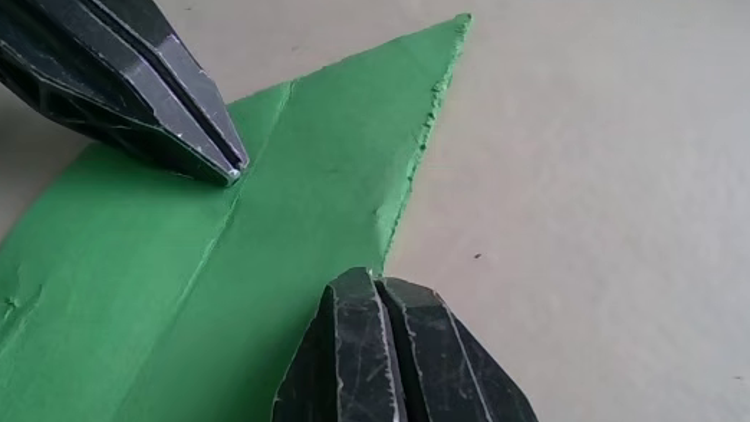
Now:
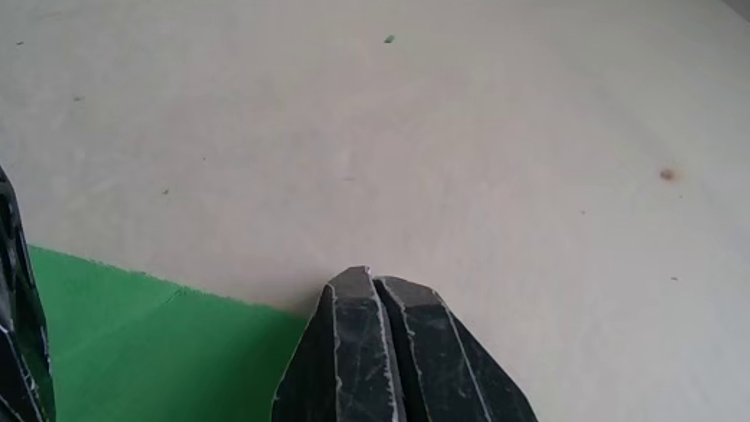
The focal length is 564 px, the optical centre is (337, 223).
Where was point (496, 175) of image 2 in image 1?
[542, 5]
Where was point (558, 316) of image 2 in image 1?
[625, 73]
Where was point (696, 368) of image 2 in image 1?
[731, 82]
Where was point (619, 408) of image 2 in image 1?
[690, 113]
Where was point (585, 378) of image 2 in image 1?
[659, 102]
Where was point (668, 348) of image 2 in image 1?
[708, 75]
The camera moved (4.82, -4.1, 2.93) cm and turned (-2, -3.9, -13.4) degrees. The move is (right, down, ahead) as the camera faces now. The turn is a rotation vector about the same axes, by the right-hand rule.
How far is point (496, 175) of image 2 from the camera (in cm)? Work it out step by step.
Same point in image 1: (542, 5)
Lens distortion: small
Without the rotation = (542, 5) rotated by (2, 3.9, 13.4) degrees = (639, 36)
Disparity in x = 639 - 496 = 143 px
Pixels from centre = 639 - 337 = 302 px
Depth = (focal length * move right - pixels from centre * move ahead) / disparity = (564 * 4.82 - 302 * 2.93) / 143 = (2718.48 - 884.86) / 143 = 1833.62 / 143 = 12.8 cm
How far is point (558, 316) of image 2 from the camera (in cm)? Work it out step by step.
Same point in image 1: (625, 73)
Lens distortion: small
Without the rotation = (625, 73) rotated by (2, 3.9, 13.4) degrees = (709, 125)
Disparity in y = 125 - 316 = -191 px
Pixels from centre = 125 - 223 = -98 px
Depth = (focal length * move down - pixels from centre * move ahead) / disparity = (564 * (-4.1) - (-98) * 2.93) / (-191) = (-2312.4 - (-287.14)) / (-191) = -2025.26 / (-191) = 10.6 cm
